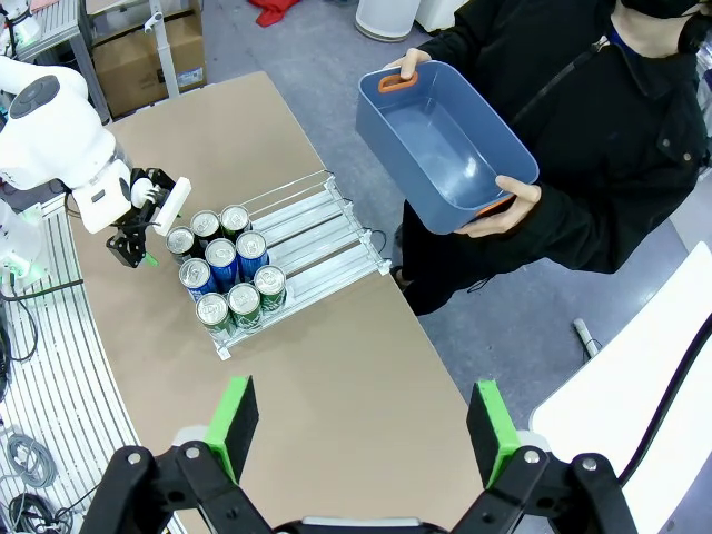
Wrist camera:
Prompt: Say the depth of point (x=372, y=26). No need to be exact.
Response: 225 centimetres

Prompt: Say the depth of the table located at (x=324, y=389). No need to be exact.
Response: 72 centimetres

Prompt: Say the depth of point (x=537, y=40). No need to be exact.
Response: 54 centimetres

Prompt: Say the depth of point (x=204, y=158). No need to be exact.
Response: 85 centimetres

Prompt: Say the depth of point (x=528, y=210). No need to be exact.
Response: 57 centimetres

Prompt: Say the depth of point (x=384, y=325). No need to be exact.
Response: 79 centimetres

